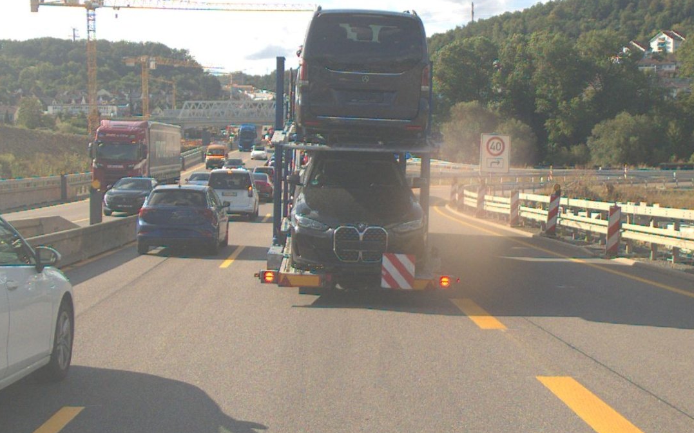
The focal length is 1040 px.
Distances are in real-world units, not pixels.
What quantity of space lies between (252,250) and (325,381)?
50.7ft

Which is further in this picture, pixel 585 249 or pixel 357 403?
pixel 585 249

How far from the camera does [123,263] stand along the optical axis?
19.9 m

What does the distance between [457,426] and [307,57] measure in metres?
7.68

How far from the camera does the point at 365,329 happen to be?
11327 millimetres

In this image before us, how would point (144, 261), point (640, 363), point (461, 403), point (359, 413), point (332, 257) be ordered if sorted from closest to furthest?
1. point (359, 413)
2. point (461, 403)
3. point (640, 363)
4. point (332, 257)
5. point (144, 261)

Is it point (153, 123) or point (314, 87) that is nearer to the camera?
point (314, 87)

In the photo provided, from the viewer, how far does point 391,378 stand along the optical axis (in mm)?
8629

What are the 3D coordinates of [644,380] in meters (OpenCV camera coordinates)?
(2.46, 1.29, 8.63)

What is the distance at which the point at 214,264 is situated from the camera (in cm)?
2010

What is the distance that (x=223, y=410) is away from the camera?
24.1ft

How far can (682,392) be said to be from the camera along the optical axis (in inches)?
320

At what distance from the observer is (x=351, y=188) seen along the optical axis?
1417 centimetres

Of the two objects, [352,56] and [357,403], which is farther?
[352,56]

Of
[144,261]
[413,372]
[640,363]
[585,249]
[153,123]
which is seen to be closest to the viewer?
[413,372]

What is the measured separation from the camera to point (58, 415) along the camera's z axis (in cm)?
701

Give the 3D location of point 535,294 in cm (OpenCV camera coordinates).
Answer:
(277, 110, 1529)

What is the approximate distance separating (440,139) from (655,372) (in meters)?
6.29

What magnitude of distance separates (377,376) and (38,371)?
2.79 metres

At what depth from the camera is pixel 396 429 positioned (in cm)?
692

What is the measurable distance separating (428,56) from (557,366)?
5.83m

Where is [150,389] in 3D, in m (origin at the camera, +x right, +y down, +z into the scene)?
(-1.50, 1.26, 7.96)

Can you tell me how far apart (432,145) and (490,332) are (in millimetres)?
4260
